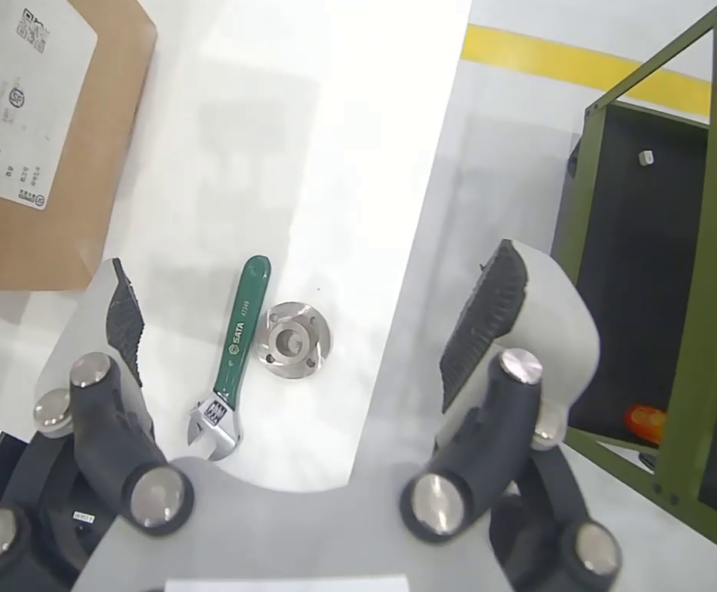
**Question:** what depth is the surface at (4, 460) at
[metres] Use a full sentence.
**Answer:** The camera sees the surface at (4, 460) at a depth of 0.570 meters.

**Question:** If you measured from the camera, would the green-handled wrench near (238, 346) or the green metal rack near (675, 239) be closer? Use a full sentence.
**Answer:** Out of the green-handled wrench near (238, 346) and the green metal rack near (675, 239), closest to the camera is the green-handled wrench.

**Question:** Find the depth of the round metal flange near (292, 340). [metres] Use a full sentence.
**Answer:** The round metal flange near (292, 340) appears at a camera distance of 0.265 meters.

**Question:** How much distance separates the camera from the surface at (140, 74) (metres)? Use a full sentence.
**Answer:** The photo places the surface at (140, 74) at a depth of 0.269 meters.

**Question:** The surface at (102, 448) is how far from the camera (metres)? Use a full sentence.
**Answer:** The surface at (102, 448) has a depth from the camera of 0.063 meters.

